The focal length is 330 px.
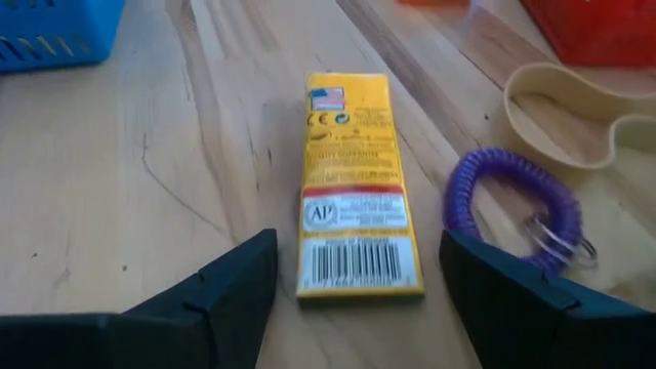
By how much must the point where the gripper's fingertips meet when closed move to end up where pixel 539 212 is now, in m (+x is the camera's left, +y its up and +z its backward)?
(-0.058, 0.009, -0.001)

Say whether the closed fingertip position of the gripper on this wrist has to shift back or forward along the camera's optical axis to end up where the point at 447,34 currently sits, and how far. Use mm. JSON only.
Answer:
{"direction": "forward", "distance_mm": 51}

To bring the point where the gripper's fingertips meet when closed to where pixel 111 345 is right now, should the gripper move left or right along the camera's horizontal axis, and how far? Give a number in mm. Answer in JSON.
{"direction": "left", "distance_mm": 33}

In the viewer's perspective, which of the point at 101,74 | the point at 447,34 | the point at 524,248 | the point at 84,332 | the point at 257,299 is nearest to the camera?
the point at 84,332

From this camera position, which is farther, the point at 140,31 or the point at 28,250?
the point at 140,31

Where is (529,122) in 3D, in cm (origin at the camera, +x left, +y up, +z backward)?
(-8.0, 2.5, -13.5)

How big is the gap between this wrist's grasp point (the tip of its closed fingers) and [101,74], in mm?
115

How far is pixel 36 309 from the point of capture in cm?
7.6

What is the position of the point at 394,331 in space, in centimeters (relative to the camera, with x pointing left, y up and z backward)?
(-1.5, -3.7, -8.4)

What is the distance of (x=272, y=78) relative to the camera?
0.131 meters

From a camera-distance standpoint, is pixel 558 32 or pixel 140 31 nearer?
pixel 140 31

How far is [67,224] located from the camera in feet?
0.289

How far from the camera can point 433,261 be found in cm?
9.7

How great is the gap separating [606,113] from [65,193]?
7.70 inches

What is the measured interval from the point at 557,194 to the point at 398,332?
7.1 cm

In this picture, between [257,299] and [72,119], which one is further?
[72,119]

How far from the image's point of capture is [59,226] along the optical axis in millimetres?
87

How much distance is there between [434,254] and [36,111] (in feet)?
0.449

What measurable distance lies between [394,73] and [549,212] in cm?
8.0

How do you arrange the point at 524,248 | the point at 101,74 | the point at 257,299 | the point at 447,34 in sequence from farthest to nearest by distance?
1. the point at 447,34
2. the point at 101,74
3. the point at 524,248
4. the point at 257,299

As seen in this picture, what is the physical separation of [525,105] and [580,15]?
0.060m

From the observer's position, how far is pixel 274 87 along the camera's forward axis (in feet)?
0.421

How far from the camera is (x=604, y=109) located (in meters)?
0.135

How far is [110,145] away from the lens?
10.5 cm

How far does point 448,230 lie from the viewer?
10.4cm

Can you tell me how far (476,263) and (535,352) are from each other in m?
0.024

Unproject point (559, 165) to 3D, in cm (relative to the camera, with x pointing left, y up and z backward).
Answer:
(-7.7, 0.6, -11.3)
